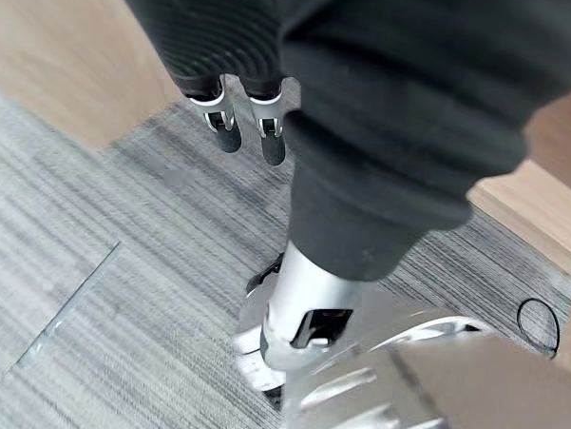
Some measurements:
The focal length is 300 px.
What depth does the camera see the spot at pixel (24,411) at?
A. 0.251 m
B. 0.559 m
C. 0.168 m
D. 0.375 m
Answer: B. 0.559 m
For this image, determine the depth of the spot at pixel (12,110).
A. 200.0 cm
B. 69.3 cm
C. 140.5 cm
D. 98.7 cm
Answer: B. 69.3 cm
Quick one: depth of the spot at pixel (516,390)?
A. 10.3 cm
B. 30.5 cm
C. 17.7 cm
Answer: A. 10.3 cm
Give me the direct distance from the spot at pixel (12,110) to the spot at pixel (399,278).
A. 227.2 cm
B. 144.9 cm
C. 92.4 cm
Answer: C. 92.4 cm
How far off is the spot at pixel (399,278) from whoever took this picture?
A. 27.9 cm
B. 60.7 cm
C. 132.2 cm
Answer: B. 60.7 cm
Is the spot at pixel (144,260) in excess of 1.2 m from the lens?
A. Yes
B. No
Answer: B. No
